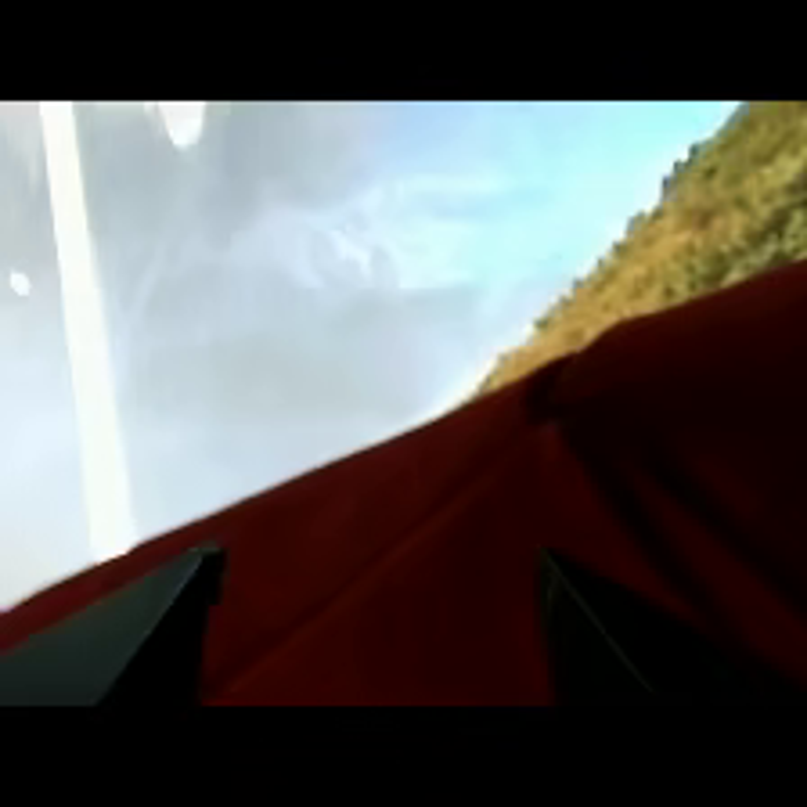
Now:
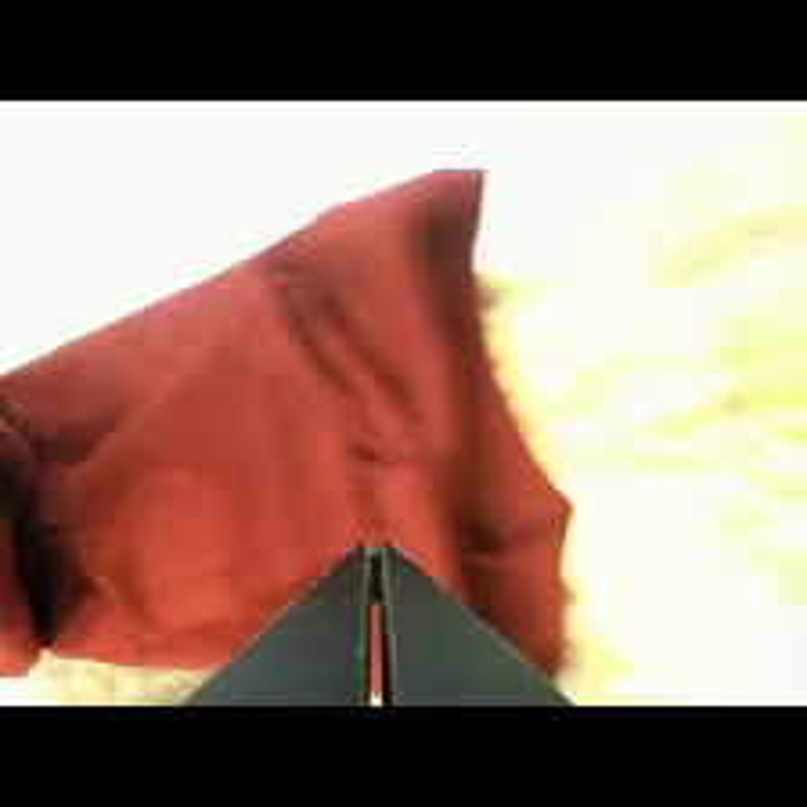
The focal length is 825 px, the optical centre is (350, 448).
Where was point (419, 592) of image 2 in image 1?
on the gripper
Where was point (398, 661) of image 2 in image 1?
on the gripper
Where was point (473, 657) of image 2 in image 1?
on the gripper
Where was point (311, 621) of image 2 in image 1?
on the gripper
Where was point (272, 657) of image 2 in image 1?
on the gripper
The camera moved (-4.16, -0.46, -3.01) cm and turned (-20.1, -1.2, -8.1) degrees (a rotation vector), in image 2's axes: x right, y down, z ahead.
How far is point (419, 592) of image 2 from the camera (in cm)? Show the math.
In image 1: it moves with the camera, so can't triangulate
Estimated depth ≈ 13.9 cm
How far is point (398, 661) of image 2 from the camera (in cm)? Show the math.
In image 1: it moves with the camera, so can't triangulate
Estimated depth ≈ 12.4 cm
